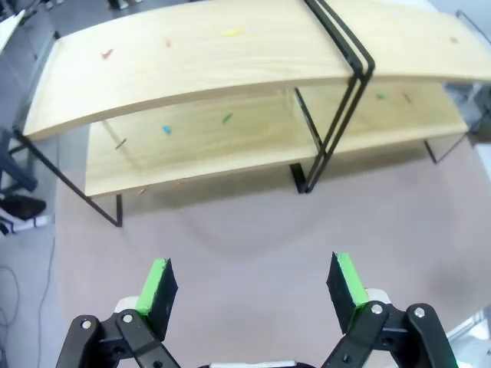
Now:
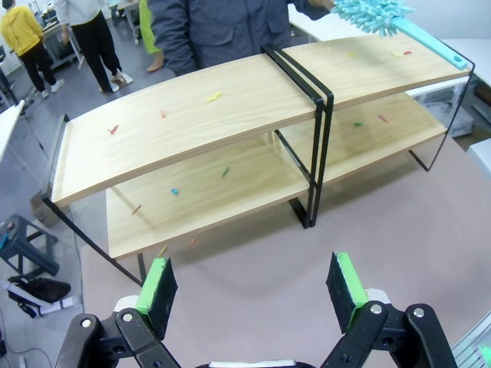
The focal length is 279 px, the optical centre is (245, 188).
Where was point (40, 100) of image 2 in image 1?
[43, 11]
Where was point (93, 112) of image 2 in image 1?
[88, 30]
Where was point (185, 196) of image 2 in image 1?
[177, 137]
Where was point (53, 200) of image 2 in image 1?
[25, 133]
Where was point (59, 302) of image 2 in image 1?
[33, 220]
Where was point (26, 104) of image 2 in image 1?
[27, 15]
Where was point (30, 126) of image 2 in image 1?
[27, 37]
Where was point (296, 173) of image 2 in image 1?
[305, 135]
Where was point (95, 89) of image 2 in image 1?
[101, 4]
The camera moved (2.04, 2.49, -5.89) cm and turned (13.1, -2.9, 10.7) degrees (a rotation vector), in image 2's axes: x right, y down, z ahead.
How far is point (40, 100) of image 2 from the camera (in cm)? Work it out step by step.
Same point in image 1: (43, 11)
Lens distortion: too large to triangulate
Estimated depth ~ 306.5 cm
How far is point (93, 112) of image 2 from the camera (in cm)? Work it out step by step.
Same point in image 1: (88, 30)
Lens distortion: too large to triangulate
Estimated depth ~ 44.2 cm
